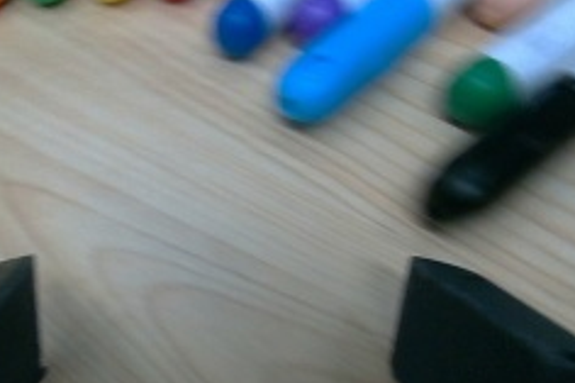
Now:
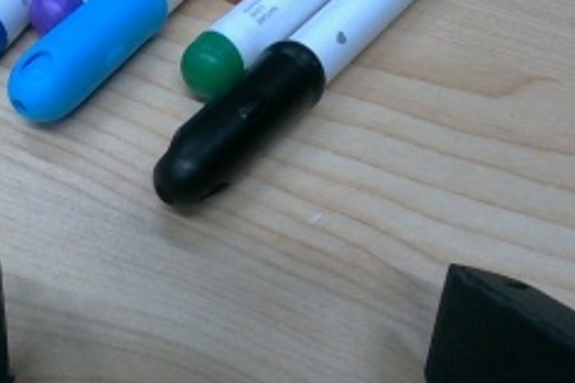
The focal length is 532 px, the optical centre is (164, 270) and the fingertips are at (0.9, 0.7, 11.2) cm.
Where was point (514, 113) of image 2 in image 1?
out of view
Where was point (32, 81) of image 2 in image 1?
[302, 83]
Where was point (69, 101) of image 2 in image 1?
[333, 106]
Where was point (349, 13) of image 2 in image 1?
out of view
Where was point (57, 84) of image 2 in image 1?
[324, 88]
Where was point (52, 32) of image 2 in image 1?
[317, 38]
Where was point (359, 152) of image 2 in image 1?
out of view
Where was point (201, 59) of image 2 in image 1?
[473, 84]
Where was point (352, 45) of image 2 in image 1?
out of view
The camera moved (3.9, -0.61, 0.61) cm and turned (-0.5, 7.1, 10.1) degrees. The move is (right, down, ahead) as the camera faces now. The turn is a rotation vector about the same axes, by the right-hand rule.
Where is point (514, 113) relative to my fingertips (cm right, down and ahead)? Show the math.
Match in image 1: out of view, so can't triangulate
Depth ~ 13.1 cm
Right of the camera = (x - centre x) * depth / focal length = (514 - 164) * 13.1 / 532 = 8.6 cm
Down from the camera = (y - centre y) * depth / focal length = (113 - 270) * 13.1 / 532 = -3.9 cm
Offset = (right, down, depth) - fingertips = (8.6, -3.9, 13.1) - (0.9, 0.7, 11.2) = (7.7, -4.6, 1.9) cm
Would the fingertips close on that exact spot? no
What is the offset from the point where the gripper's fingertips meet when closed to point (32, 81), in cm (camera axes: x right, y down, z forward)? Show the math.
Match in image 1: (302, 83)
Lens distortion: small
Corrected for the turn = (302, 83) rotated by (0.5, -7.1, -10.1) degrees = (200, 66)
Parallax in x = 200 - 32 = 168 px
Pixels from centre = 200 - 164 = 36 px
Depth = (focal length * move right - pixels from centre * move ahead) / parallax = (532 * 3.9 - 36 * 0.61) / 168 = (2074.8 - 21.96) / 168 = 2052.84 / 168 = 12.2 cm
Right of the camera = (x - centre x) * depth / focal length = (32 - 164) * 12.2 / 532 = -3.0 cm
Down from the camera = (y - centre y) * depth / focal length = (81 - 270) * 12.2 / 532 = -4.3 cm
Offset = (right, down, depth) - fingertips = (-3.0, -4.3, 12.2) - (0.9, 0.7, 11.2) = (-3.9, -5.0, 1.0) cm
Would the fingertips close on that exact spot? no
